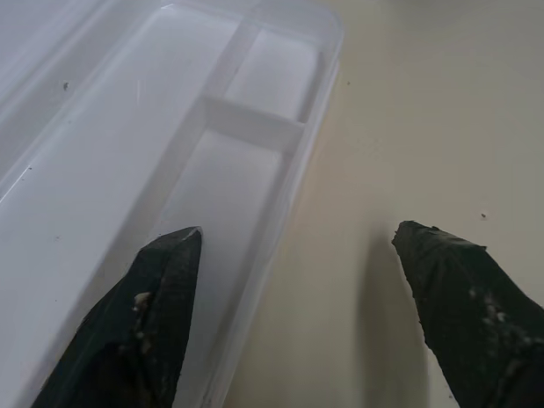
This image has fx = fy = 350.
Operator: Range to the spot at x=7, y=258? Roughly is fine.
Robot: Roughly 10 cm.
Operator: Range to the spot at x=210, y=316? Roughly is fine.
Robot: Roughly 10 cm.
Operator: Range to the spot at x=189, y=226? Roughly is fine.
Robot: Roughly 11 cm.
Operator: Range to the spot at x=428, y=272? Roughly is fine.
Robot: Roughly 9 cm.
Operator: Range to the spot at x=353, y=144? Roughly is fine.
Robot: Roughly 13 cm.
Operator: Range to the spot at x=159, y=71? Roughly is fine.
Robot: Roughly 14 cm.
